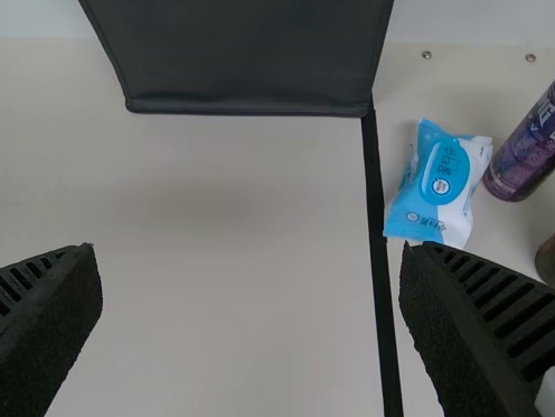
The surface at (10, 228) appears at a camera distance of 47.7 centimeters.
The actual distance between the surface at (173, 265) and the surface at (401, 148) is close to 29.6 centimeters.
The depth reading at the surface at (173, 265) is 45.9 centimeters.
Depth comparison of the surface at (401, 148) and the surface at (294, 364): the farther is the surface at (401, 148).
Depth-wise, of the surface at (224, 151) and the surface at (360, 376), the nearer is the surface at (360, 376).
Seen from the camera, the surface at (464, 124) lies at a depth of 54.7 centimeters.
